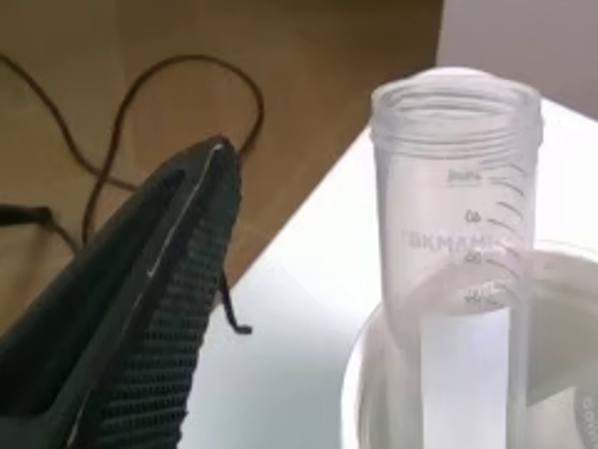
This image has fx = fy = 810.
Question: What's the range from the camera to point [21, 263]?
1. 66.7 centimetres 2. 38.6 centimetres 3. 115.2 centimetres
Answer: 3. 115.2 centimetres

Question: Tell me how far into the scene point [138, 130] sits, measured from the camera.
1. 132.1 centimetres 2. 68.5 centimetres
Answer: 1. 132.1 centimetres

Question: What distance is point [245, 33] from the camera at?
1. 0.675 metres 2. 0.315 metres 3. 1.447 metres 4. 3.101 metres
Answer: 3. 1.447 metres

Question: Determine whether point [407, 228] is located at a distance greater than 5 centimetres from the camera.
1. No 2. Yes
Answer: 2. Yes

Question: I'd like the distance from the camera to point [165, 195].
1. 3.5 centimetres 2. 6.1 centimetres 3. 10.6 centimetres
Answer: 3. 10.6 centimetres

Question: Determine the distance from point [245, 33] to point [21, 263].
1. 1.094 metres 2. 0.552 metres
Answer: 2. 0.552 metres

